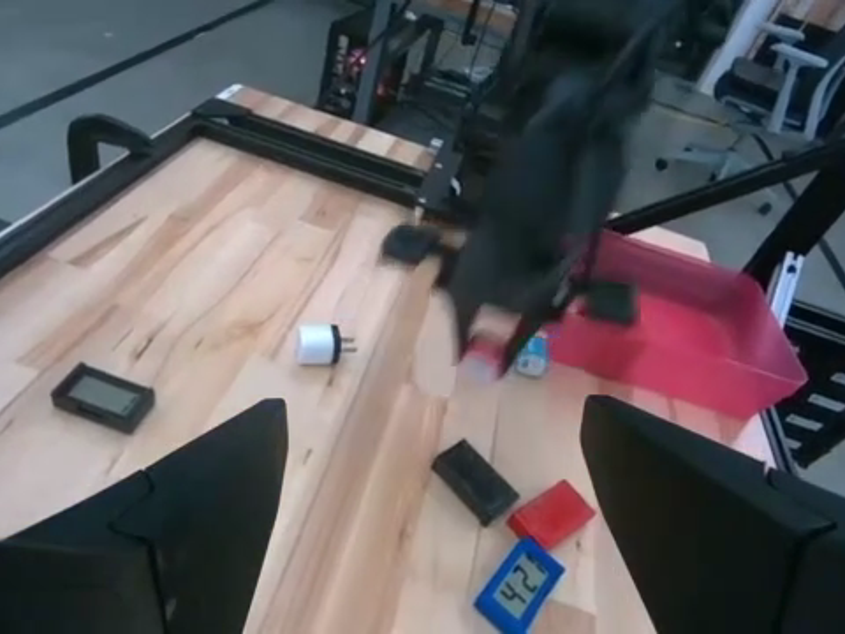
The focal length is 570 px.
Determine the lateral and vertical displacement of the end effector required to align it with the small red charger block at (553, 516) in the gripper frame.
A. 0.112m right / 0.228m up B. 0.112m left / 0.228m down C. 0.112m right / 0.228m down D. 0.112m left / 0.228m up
C
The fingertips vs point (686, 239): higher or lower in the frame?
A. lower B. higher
A
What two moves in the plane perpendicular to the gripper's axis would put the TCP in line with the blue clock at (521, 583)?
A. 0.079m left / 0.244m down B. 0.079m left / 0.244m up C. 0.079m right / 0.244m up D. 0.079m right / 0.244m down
D
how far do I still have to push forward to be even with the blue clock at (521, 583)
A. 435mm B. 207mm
B
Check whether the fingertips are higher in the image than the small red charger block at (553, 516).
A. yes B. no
A
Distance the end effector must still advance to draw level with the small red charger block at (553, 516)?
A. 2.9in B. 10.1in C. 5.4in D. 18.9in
B
